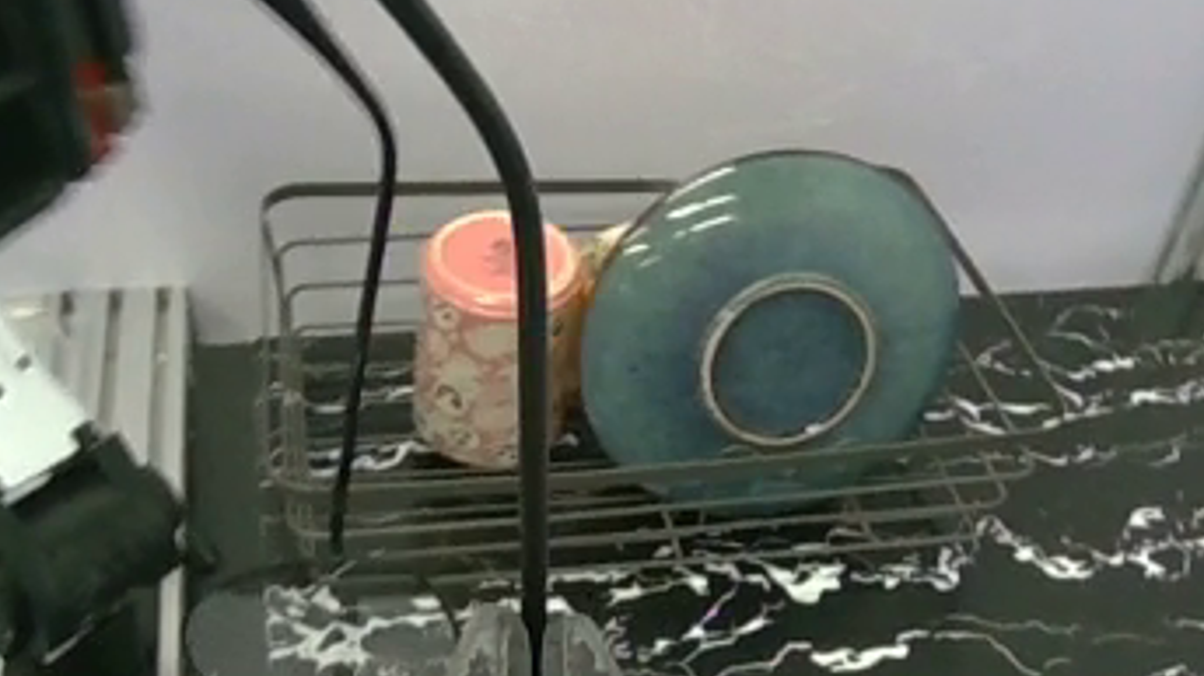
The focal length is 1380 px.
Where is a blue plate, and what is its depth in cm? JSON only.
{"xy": [775, 309], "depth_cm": 74.2}
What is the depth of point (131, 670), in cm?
64.7
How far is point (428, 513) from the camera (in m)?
0.79
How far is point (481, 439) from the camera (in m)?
0.79
